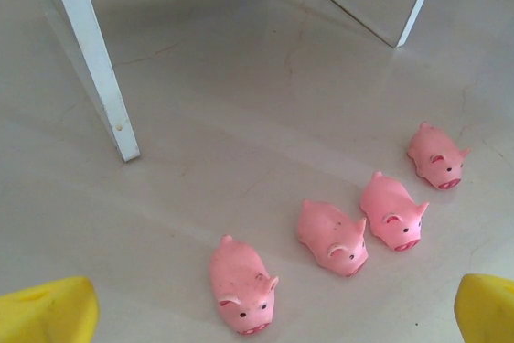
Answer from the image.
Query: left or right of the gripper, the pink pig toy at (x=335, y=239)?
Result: Right.
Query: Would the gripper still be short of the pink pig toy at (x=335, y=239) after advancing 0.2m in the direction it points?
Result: No.
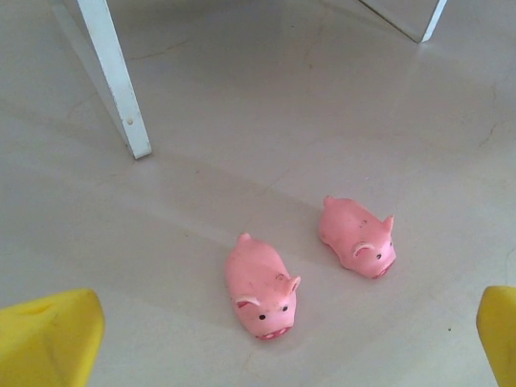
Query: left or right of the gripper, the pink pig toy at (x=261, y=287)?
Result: Left.
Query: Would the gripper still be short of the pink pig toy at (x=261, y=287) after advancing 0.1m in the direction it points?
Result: No.
